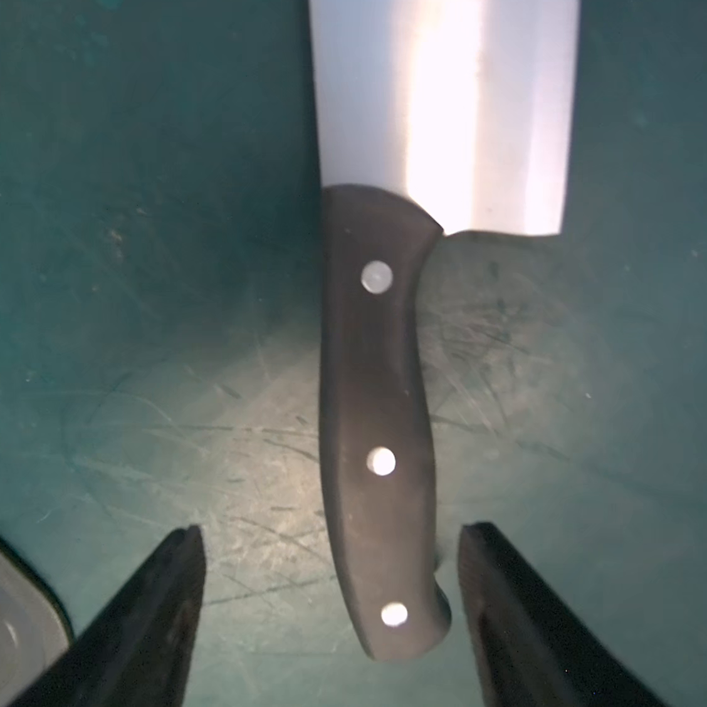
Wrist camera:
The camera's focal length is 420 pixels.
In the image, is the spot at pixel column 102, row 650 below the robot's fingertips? Yes.
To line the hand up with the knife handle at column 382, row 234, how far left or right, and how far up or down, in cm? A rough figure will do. 1 cm right and 6 cm up, roughly.
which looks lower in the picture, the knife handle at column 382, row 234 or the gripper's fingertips The gripper's fingertips are lower in the picture.
